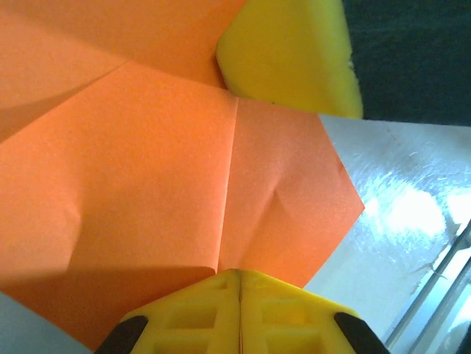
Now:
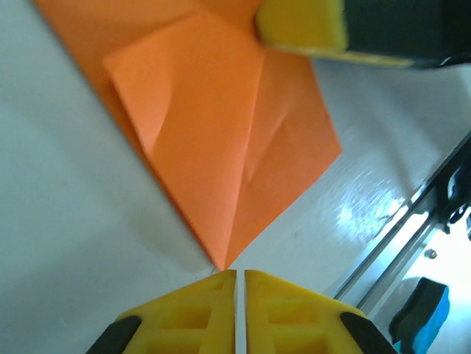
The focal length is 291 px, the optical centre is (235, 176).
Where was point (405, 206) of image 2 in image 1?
[448, 246]
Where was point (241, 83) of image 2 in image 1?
[203, 156]
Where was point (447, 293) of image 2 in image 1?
out of view
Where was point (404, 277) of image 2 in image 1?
[451, 327]
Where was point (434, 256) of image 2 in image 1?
out of view
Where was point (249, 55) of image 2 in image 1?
[212, 111]
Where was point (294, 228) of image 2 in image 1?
hidden
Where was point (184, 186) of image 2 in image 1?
hidden
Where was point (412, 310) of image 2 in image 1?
out of view
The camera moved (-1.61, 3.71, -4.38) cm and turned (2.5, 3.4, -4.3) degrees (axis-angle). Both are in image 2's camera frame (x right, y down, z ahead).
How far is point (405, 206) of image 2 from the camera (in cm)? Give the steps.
Same point in image 1: (448, 246)
Lens distortion: small
Without the rotation = (448, 246) rotated by (-2.5, -3.4, 4.3) degrees = (419, 271)
Disparity in y = 271 - 206 = 65 px
Pixels from centre = 271 - 176 = 95 px
Depth = (focal length * move down - pixels from centre * move ahead) / disparity = (291 * 3.71 - 95 * (-4.38)) / 65 = (1079.61 - (-416.1)) / 65 = 1495.71 / 65 = 23.0 cm
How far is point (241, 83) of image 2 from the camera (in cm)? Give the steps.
Same point in image 1: (203, 156)
Lens distortion: small
Without the rotation = (203, 156) rotated by (-2.5, -3.4, 4.3) degrees = (187, 166)
Disparity in y = 166 - 83 = 83 px
Pixels from centre = 166 - 176 = -10 px
Depth = (focal length * move down - pixels from centre * move ahead) / disparity = (291 * 3.71 - (-10) * (-4.38)) / 83 = (1079.61 - 43.8) / 83 = 1035.81 / 83 = 12.5 cm
